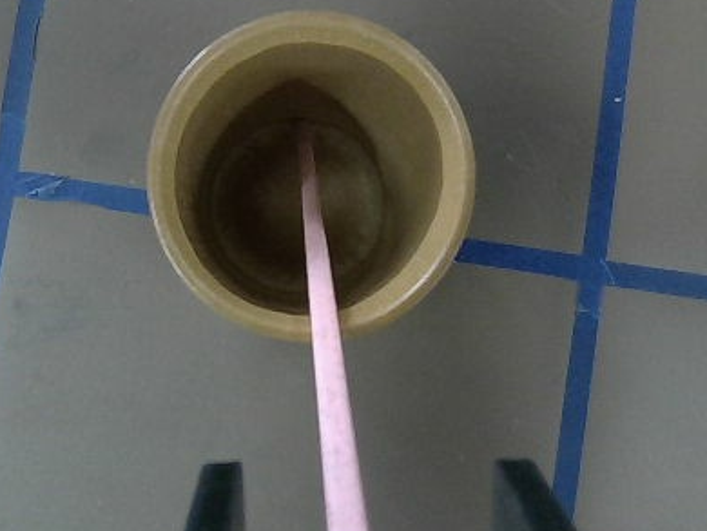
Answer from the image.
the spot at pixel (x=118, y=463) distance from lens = 32.7 centimeters
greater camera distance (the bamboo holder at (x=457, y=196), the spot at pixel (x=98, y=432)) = The spot at pixel (x=98, y=432)
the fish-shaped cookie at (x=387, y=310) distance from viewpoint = No fish-shaped cookie in view
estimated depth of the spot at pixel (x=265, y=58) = 21.8 centimeters
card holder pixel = Card holder not found
